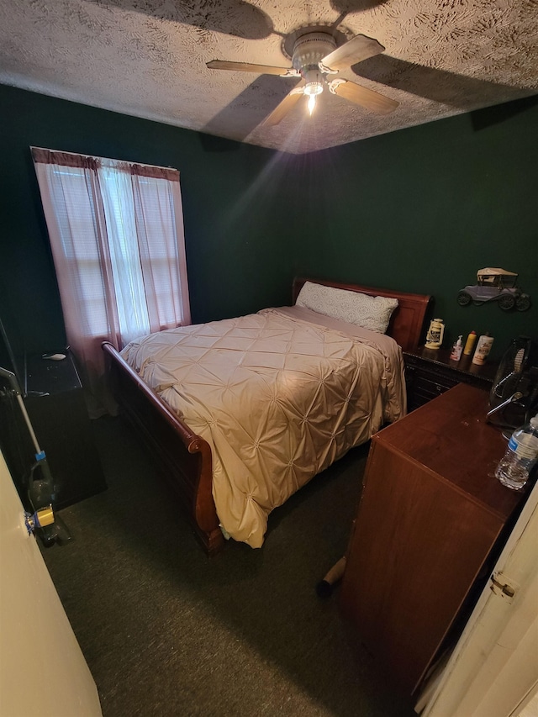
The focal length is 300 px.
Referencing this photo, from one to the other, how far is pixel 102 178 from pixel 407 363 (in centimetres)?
289

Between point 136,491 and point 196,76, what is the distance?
2.62 m

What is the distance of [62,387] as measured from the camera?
5.86ft

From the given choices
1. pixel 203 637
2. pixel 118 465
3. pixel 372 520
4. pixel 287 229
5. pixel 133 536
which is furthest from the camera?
pixel 287 229

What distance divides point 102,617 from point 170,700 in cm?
46

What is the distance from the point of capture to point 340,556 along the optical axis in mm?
1619

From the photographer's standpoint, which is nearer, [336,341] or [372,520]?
[372,520]

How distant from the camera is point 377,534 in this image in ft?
3.52

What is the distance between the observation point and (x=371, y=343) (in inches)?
96.3

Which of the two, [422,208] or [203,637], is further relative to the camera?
[422,208]

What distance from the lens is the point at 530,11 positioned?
1.20m

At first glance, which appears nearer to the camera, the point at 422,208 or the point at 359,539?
the point at 359,539

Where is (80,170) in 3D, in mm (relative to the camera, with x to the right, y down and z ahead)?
(-1407, -1404, 2215)

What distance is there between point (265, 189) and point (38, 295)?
8.13 ft

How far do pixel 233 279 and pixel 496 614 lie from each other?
3243 millimetres

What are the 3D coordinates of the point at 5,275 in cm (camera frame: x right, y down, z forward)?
(-195, -62, 220)

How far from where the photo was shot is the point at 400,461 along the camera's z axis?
37.3 inches

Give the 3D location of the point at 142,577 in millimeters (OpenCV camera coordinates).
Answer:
(-641, 1112, 1506)

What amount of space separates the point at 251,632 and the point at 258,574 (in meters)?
0.24

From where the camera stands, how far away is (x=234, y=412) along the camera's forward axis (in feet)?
5.24

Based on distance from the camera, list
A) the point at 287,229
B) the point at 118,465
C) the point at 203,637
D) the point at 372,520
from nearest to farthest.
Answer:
the point at 372,520, the point at 203,637, the point at 118,465, the point at 287,229

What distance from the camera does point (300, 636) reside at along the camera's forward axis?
4.25 feet

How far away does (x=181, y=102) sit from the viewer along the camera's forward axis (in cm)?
214
